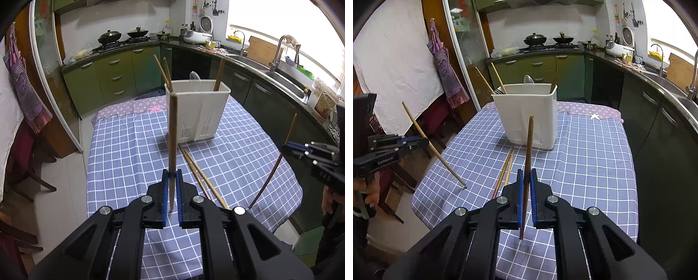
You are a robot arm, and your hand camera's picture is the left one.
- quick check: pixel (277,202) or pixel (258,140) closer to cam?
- Pixel (277,202), I think.
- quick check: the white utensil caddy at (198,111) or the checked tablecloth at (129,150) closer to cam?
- The white utensil caddy, I think.
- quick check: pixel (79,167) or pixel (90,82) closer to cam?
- Pixel (79,167), I think.
